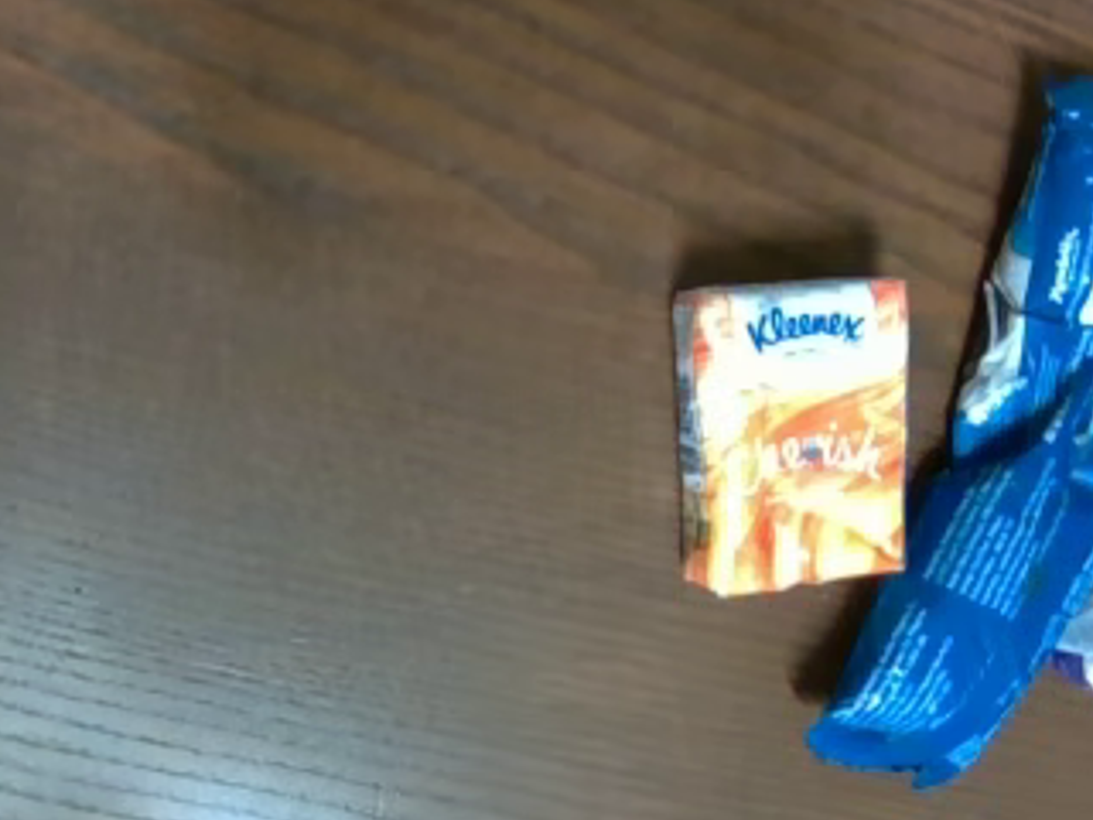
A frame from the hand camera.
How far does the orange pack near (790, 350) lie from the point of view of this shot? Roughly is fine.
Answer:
Maybe 26 cm.
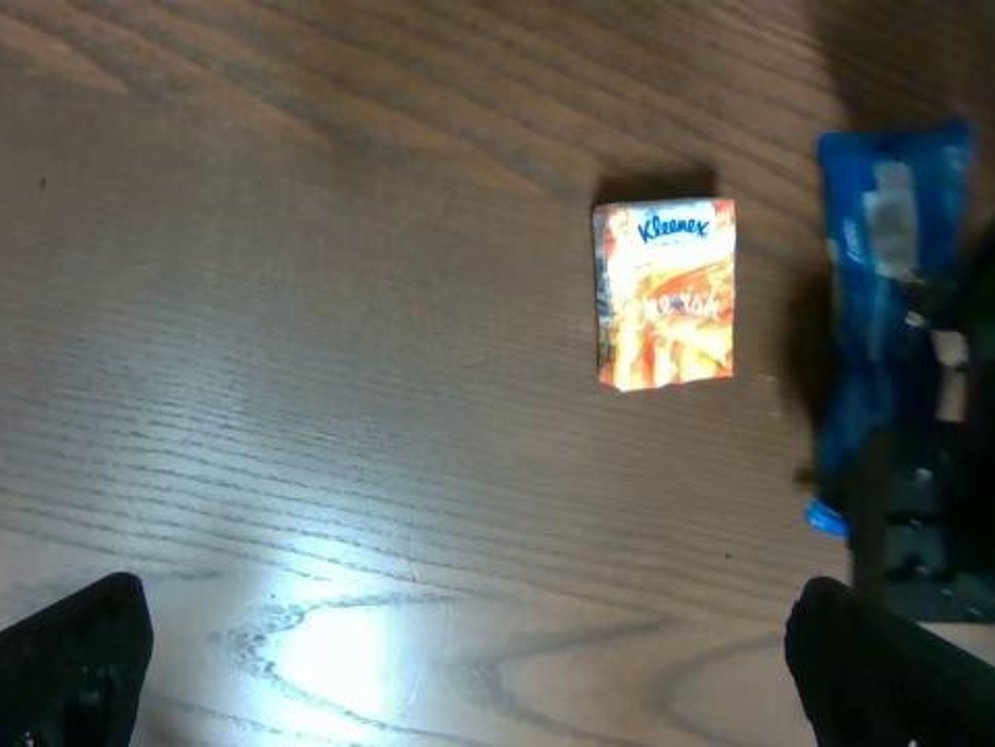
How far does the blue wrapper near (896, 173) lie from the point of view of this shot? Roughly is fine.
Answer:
Maybe 28 cm.
